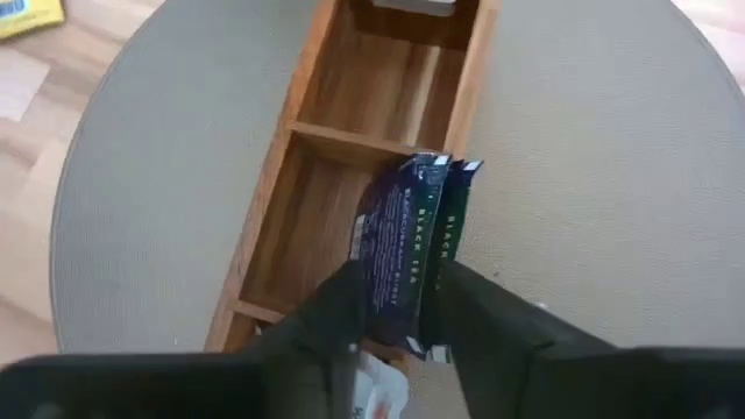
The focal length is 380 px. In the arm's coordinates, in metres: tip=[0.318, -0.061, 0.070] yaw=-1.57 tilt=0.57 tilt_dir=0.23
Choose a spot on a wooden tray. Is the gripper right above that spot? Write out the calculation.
Wooden tray: pixel (305, 210)
Going straight down, the gripper lands at: (406, 276)
Offset right in the image ≈ -0.054 m
Offset up in the image ≈ 0.035 m
Image right, in the arm's axes = (cos(yaw), sin(yaw)) = (cos(-1.57), sin(-1.57)) = (0.001, -1.000)
Image up, in the arm's axes = (-sin(yaw), cos(yaw)) = (1.000, 0.001)
Move = offset right × image right + offset up × image up = -0.054 × (0.001, -1.000) + 0.035 × (1.000, 0.001) = (0.035, 0.054) m
Goal = tip + move = (0.318, -0.061) + (0.035, 0.054) = (0.353, -0.007) m
Distance to move = √(0.035² + 0.054²) = 0.064 m
Lined up (within 0.02 m)? 0.064 ≥ 0.02, so no
